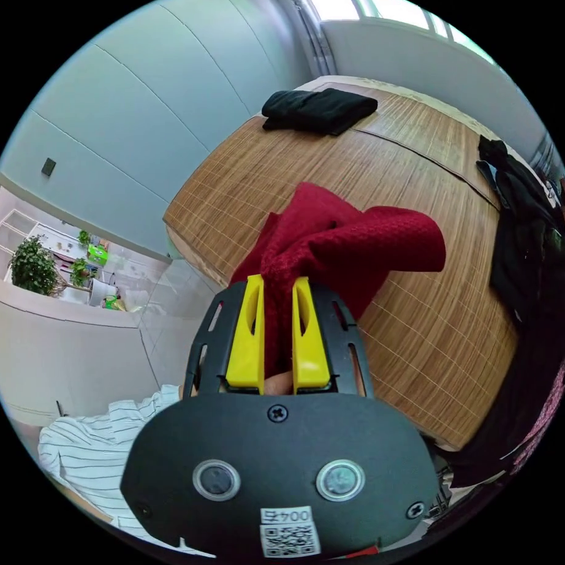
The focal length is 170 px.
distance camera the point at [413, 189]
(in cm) 42.1
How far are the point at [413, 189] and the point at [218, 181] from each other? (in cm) 82.4
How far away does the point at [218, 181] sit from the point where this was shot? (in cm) 70.6
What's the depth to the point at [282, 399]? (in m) 0.050
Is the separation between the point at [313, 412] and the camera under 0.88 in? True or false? false
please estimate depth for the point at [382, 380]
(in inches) 14.1
